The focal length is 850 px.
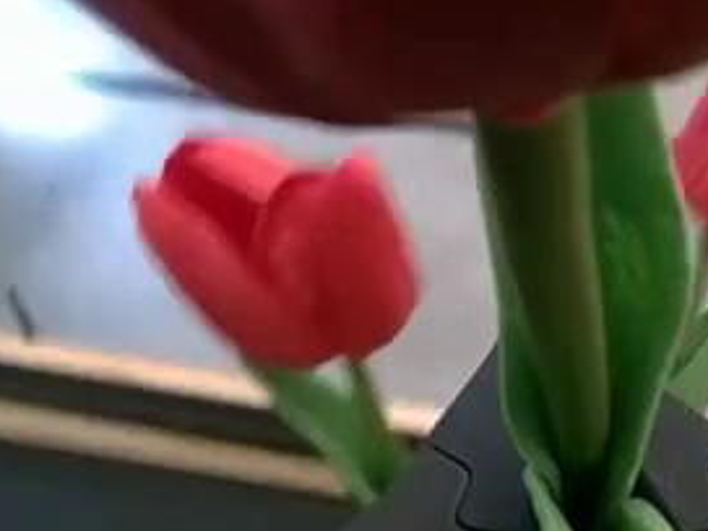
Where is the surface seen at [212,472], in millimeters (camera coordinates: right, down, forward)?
(-75, 113, 486)

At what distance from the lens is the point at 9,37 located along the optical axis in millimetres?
2425

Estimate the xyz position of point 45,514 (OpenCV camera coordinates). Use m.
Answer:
(-0.159, 0.130, 0.481)

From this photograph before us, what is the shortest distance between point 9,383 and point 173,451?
0.11 metres

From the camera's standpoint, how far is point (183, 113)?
7.000ft

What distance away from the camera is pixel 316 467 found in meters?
0.48

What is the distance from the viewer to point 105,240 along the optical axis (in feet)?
6.08

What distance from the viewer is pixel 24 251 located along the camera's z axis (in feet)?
6.09

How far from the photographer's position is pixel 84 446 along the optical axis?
50.6cm

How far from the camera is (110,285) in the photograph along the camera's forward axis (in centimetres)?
176.6

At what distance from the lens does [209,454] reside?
1.611ft

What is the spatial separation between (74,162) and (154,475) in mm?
1667

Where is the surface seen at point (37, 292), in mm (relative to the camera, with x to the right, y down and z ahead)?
(-604, 51, 1773)

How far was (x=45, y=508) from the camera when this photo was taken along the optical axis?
483 millimetres
